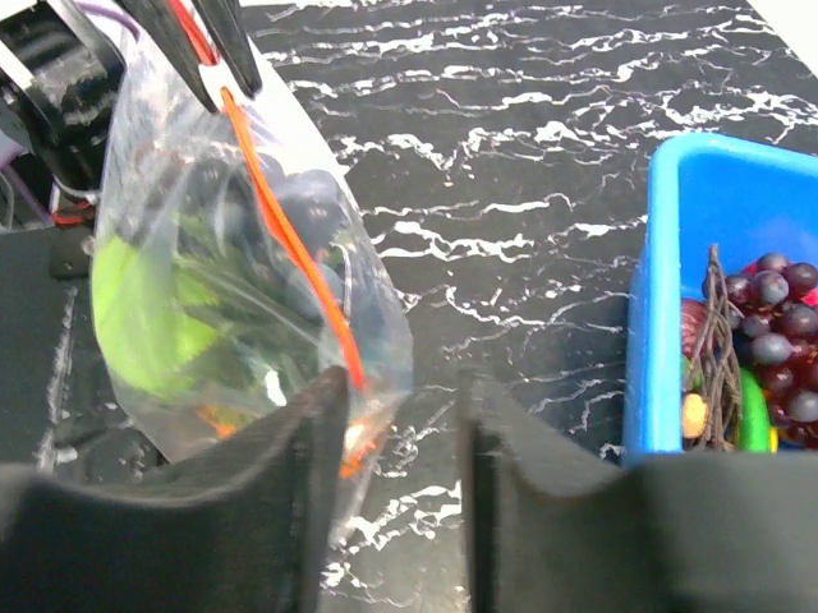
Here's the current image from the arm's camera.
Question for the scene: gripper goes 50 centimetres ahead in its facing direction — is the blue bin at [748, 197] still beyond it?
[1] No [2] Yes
[1]
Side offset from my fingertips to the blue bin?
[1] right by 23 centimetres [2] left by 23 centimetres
[1]
